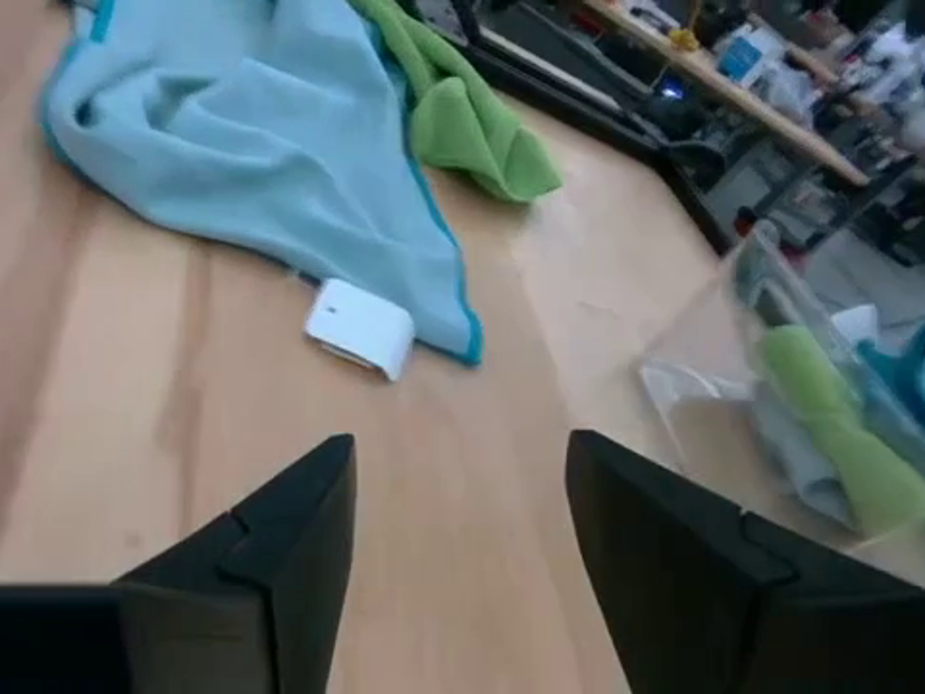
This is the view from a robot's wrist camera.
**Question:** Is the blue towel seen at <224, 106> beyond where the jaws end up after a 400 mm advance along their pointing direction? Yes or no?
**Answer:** no

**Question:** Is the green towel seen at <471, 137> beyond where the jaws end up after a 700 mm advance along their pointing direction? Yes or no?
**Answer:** no

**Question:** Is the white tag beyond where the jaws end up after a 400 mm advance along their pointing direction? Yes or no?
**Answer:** no

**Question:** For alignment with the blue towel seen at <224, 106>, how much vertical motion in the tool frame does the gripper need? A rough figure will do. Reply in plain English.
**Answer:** In end-effector coordinates, the vertical delta from the gripper's pointing axis to the blue towel seen at <224, 106> is 60 mm up.

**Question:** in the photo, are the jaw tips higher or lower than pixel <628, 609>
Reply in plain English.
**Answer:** The jaw tips are higher in the photo.

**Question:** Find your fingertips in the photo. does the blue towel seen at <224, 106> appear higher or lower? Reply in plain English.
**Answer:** In the photo, the blue towel seen at <224, 106> appears higher than the fingertips.

